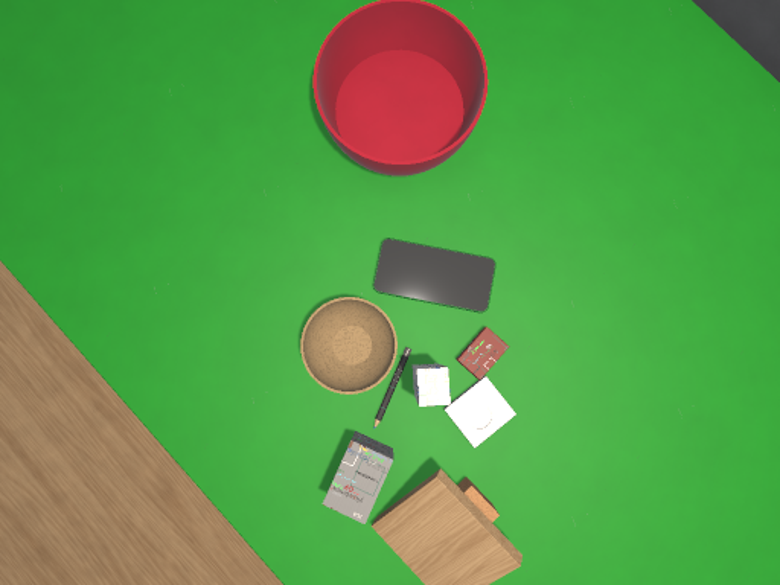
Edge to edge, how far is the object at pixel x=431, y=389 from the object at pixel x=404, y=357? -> 9 millimetres
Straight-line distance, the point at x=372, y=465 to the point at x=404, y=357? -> 146 millimetres
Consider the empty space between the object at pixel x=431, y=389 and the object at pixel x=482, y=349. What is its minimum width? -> 24 millimetres
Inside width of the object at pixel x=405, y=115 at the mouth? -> 208 millimetres
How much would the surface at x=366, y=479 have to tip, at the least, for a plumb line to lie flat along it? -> 90 degrees
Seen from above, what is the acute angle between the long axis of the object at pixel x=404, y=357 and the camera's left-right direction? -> 66 degrees
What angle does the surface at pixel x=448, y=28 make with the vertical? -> 4 degrees
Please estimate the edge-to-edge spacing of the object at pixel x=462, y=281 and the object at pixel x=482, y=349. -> 19 millimetres
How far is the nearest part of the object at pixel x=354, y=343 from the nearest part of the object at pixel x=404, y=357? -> 24 millimetres
